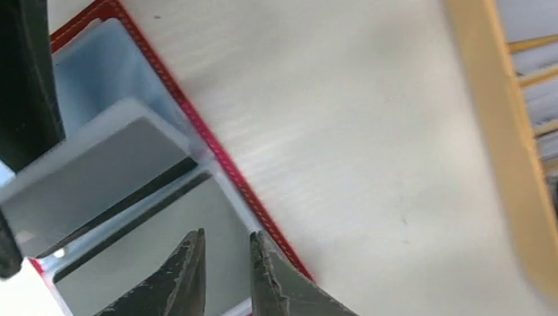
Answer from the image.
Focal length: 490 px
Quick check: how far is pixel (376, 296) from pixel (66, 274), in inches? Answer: 5.3
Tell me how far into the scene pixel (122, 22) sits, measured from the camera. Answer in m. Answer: 0.208
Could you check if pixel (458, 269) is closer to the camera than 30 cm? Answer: Yes.
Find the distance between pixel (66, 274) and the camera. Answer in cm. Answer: 20.0
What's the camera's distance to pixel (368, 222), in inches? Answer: 8.3
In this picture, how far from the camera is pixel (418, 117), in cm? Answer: 21.1
